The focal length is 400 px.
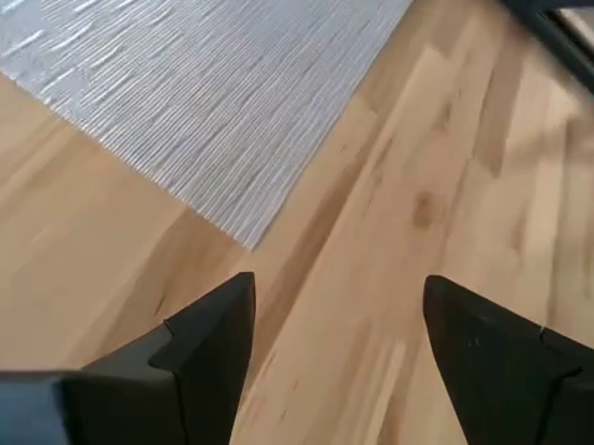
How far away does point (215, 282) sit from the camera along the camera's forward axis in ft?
0.771

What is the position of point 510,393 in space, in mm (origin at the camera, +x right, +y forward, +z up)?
(37, 68, -30)

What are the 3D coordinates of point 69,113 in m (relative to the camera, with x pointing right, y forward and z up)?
(-0.128, 0.231, 0.062)

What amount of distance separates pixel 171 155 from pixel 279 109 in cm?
9.2

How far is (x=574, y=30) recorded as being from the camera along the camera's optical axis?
575mm

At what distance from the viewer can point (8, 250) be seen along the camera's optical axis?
7.69 inches

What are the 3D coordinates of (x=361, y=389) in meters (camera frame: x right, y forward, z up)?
(0.042, 0.253, -0.107)

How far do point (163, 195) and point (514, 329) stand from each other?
20.7 centimetres

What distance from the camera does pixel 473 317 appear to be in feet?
0.259

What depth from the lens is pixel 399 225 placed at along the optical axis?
1.034 ft

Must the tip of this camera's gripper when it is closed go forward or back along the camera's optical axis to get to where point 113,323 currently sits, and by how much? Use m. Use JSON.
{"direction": "forward", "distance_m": 0.095}

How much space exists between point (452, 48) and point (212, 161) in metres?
0.329

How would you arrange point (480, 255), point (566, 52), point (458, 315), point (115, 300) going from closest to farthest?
point (458, 315) < point (115, 300) < point (480, 255) < point (566, 52)

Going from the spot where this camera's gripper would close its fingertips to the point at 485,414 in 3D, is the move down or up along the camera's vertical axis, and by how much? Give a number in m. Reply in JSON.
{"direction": "down", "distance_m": 0.017}

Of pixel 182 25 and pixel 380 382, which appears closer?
pixel 380 382

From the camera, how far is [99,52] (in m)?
0.251

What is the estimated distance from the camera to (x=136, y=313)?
0.211 meters

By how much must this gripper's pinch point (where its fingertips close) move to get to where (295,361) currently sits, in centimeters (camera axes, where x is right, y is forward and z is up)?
(-1.5, 13.1, -6.4)

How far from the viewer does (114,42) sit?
10.14 inches

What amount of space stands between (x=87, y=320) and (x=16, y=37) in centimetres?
16.6

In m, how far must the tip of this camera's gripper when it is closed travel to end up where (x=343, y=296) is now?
0.165

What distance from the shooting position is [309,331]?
0.251 meters

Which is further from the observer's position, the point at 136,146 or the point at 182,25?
the point at 182,25

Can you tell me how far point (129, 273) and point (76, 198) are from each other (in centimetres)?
4.9

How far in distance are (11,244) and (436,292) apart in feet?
0.652

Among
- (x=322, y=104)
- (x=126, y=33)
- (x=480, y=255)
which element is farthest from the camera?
(x=480, y=255)

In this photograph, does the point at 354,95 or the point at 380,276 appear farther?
the point at 354,95
